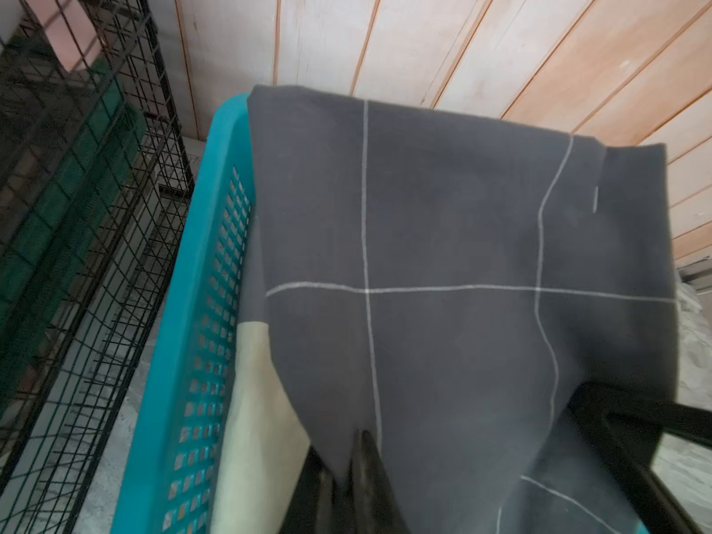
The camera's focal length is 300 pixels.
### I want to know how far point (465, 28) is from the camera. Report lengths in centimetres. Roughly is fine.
Around 23 cm.

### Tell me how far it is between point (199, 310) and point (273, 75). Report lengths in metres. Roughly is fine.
Estimated: 0.21 m.

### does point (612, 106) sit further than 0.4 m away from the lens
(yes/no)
No.

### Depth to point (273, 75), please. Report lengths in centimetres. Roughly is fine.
Approximately 26 cm.

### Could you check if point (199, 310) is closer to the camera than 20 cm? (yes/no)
Yes.

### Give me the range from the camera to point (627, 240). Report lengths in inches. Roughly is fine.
Depth: 5 in.

